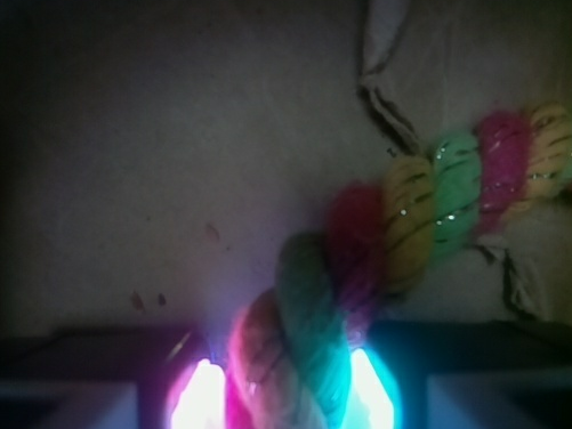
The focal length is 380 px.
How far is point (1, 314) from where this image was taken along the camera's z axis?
6.0 centimetres

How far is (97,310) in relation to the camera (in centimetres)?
6.2

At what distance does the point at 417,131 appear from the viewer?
72 millimetres

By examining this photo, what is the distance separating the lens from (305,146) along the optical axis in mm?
69

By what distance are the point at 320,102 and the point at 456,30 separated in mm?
31

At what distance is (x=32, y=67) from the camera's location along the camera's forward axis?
0.197ft

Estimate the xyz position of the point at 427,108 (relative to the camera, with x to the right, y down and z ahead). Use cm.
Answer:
(2.7, -2.0, 7.2)

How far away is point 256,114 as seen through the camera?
0.07m

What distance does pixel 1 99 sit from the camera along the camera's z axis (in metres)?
0.06

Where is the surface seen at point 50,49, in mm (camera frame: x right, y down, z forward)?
(-40, -28, 60)

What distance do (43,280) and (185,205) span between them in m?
0.03

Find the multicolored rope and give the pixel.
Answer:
(419, 203)

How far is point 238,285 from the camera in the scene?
2.60 inches

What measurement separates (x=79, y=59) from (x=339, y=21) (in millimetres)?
47
